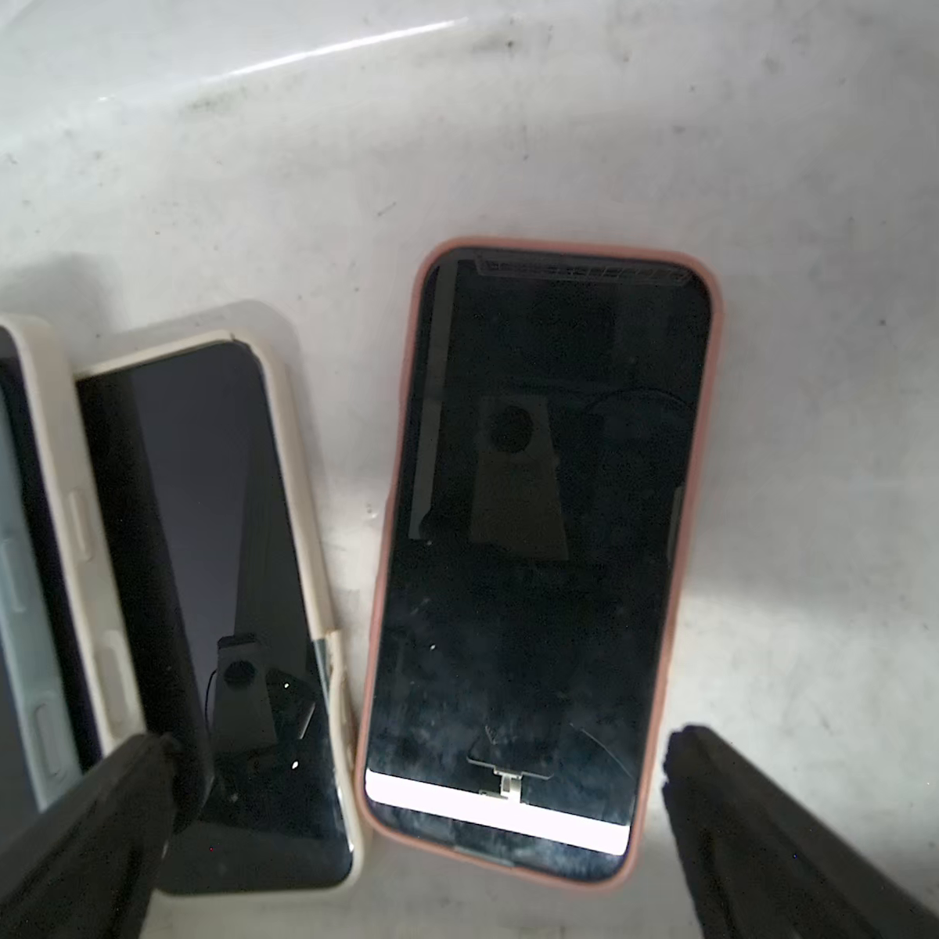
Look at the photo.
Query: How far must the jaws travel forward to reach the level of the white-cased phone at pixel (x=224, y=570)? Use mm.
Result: That'd be 57 mm.
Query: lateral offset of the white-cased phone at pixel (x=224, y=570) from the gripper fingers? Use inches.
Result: Roughly 2.1 in to the left.
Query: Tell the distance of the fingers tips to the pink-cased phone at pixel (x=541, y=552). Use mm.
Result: It's 57 mm.
